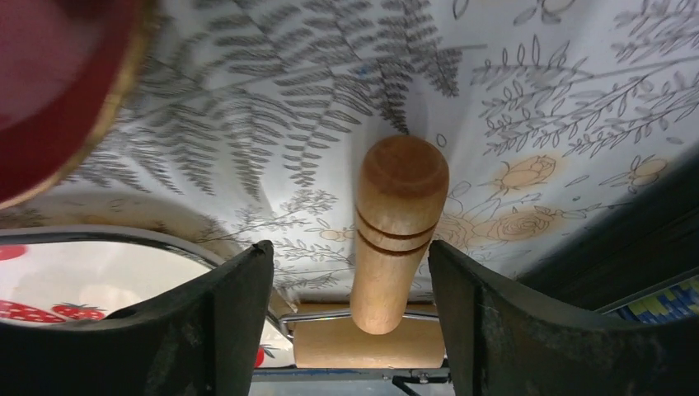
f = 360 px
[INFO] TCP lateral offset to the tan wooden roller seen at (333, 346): Left by 1.2 cm
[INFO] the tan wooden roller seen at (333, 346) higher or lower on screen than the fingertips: Lower
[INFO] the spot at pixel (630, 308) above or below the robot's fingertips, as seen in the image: Below
